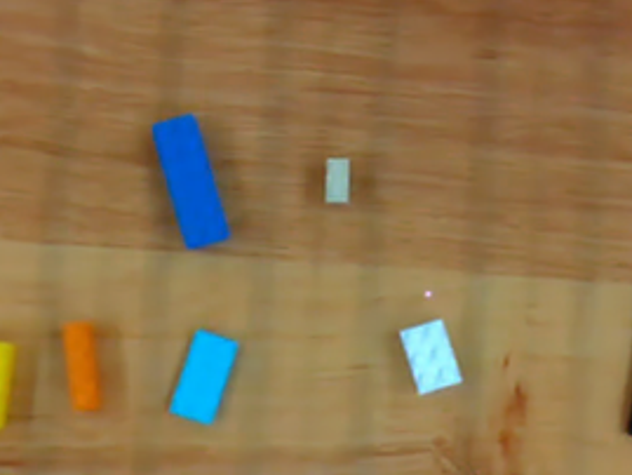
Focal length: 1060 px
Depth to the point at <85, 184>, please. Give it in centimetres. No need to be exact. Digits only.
40
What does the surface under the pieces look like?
It looks like wood, with streaky grain running across it.
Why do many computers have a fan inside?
The fan moves air through the computer to keep its parts from overheating.
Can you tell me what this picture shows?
It shows several coloured rectangular pieces, including blue, orange and whitish ones, spread out on a wooden surface seen from above.
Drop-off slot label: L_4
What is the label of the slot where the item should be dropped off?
The drop-off slot label is L_4.
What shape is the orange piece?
The orange piece is a narrow rectangle.
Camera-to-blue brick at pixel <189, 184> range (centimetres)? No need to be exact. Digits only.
39
